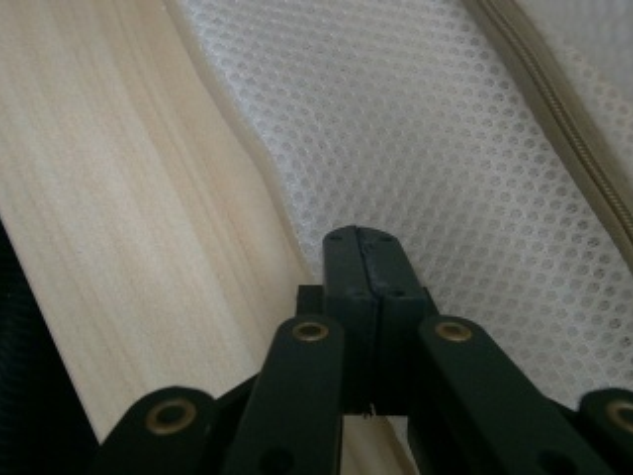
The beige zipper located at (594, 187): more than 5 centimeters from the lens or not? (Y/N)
Y
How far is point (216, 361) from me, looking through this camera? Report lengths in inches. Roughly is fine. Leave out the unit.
4
